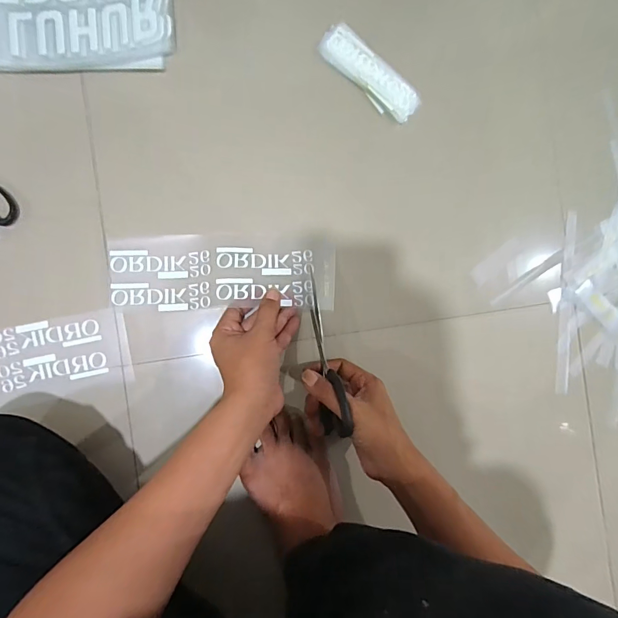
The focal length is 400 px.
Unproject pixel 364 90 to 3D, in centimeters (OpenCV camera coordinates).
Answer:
(7.1, -27.7, 51.3)

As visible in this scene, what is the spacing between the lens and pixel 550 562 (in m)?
0.534

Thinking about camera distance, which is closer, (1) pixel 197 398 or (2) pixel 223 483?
(2) pixel 223 483

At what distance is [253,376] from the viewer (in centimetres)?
39.8

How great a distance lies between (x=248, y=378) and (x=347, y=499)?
0.748ft

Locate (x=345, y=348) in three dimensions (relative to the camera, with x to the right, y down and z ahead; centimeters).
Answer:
(4.7, 5.1, 52.7)

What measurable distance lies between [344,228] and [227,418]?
0.286 m

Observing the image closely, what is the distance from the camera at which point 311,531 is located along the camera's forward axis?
438 millimetres

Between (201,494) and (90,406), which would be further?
(90,406)

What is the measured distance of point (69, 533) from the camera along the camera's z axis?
329mm

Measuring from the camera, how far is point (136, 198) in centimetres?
49.3

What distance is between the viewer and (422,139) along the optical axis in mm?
528

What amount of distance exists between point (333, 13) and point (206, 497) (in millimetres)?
574

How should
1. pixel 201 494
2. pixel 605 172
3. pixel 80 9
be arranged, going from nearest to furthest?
pixel 201 494, pixel 80 9, pixel 605 172

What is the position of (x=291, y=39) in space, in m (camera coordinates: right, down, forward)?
(-0.022, -0.334, 0.501)

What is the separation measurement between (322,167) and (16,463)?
0.450 m

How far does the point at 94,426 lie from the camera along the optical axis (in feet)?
1.572

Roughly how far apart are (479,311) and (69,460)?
1.664 ft

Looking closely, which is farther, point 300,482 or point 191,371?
point 191,371

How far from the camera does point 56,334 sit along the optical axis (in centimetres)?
47.4

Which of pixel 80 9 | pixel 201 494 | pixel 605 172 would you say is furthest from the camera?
pixel 605 172

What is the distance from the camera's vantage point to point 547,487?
0.545m

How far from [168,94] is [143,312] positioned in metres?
0.273
